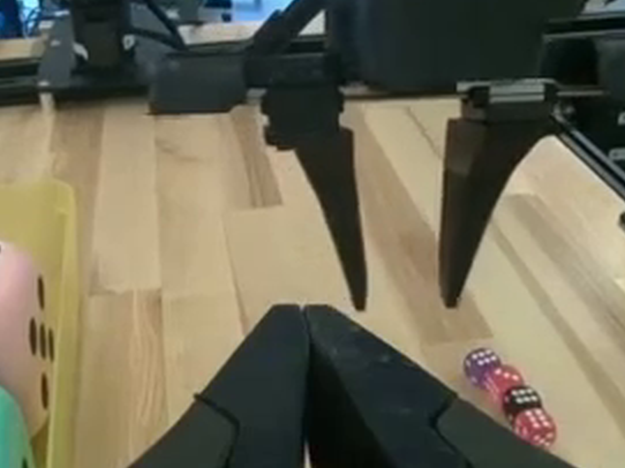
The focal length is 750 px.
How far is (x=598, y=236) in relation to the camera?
19.56 inches

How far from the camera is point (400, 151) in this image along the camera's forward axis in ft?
1.946

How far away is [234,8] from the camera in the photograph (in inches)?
125.53

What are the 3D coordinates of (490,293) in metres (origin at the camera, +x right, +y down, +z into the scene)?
(0.102, 0.034, 0.448)

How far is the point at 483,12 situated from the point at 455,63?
0.60 inches

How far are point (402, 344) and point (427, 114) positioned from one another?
29.4 cm

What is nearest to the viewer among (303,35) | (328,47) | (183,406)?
(328,47)

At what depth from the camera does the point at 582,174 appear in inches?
22.13

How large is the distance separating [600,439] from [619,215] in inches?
7.99

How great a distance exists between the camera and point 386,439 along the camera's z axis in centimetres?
6.9

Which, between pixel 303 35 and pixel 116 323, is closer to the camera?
pixel 116 323

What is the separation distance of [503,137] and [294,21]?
44.9 centimetres

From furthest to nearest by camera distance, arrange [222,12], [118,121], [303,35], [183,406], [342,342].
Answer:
[222,12], [303,35], [118,121], [183,406], [342,342]

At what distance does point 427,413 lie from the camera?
7.4 cm

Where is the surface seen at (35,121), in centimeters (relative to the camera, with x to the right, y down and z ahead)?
(-24.4, -10.0, 63.4)

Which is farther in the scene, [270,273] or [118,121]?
[118,121]

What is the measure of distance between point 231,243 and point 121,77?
258mm

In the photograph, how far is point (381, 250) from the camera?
0.482 m

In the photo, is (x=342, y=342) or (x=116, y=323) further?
(x=116, y=323)

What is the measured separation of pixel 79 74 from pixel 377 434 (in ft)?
2.130

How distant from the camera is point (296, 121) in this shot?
0.257m

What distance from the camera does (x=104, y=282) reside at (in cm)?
45.0

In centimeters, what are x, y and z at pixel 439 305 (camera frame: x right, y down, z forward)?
(7.1, 4.0, 43.7)
